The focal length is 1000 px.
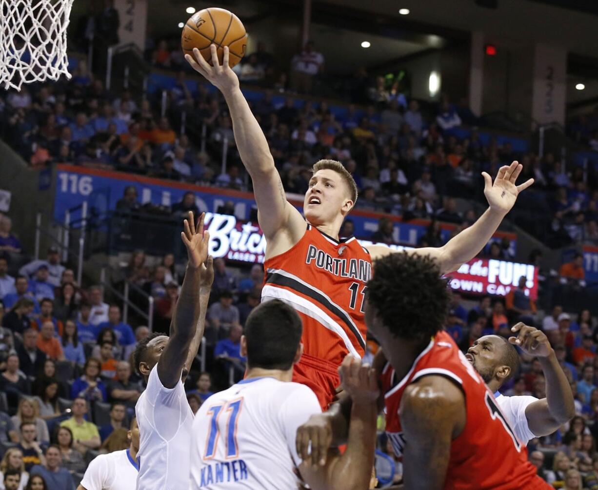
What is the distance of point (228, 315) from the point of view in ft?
50.2

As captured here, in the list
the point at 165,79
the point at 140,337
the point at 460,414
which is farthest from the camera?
the point at 165,79

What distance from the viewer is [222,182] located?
18719 mm

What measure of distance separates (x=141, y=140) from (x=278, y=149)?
10.1 feet

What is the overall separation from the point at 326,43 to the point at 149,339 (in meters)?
23.4

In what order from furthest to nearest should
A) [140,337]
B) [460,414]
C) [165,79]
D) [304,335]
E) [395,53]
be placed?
[395,53] > [165,79] > [140,337] > [304,335] > [460,414]

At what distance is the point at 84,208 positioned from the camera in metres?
16.8

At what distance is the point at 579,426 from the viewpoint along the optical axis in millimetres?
15109

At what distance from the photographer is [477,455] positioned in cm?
379

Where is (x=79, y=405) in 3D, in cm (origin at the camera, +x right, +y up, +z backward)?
(-252, -184, -1146)

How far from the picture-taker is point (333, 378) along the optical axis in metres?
5.53

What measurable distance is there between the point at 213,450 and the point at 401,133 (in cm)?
2042

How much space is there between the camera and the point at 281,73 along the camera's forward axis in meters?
25.2

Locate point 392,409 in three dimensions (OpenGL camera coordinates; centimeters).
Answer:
(37, -65, -391)

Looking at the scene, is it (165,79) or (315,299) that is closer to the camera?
(315,299)

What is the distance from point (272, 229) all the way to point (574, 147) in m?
22.6

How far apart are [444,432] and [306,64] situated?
21.6 meters

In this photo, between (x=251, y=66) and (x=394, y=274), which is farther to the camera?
(x=251, y=66)

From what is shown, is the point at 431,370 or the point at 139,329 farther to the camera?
the point at 139,329

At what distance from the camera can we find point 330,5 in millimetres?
26422

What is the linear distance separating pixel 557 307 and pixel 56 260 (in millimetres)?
9499

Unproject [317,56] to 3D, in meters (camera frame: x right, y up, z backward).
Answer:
(0.46, 4.70, -24.95)

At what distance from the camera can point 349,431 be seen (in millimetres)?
3930
